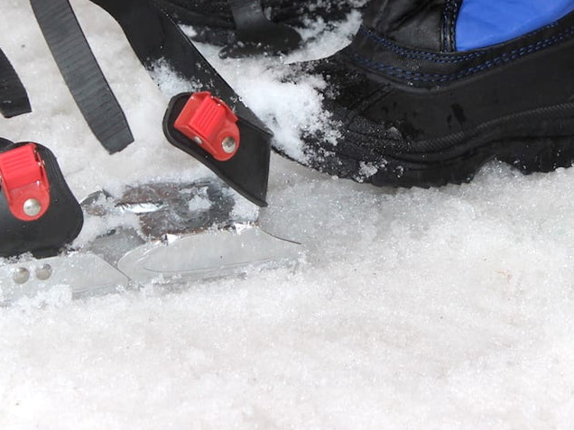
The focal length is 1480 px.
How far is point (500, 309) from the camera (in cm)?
89.6
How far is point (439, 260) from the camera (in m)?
0.933
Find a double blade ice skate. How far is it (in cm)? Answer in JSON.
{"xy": [106, 225], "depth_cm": 94.5}
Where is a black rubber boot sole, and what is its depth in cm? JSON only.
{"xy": [458, 107], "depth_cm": 98.0}
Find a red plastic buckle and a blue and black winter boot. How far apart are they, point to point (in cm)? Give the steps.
Red plastic buckle: pixel (23, 181), depth ≈ 91.1 cm
Blue and black winter boot: pixel (476, 27), depth ≈ 97.5 cm
Gap in the image plane ≈ 30.4 cm
Depth gap = 97.5 − 91.1 = 6.4 cm
Distance = √(gap in the image plane² + depth gap²) = √(30.4² + 6.4²) = 31.1 cm
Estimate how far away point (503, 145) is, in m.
0.996
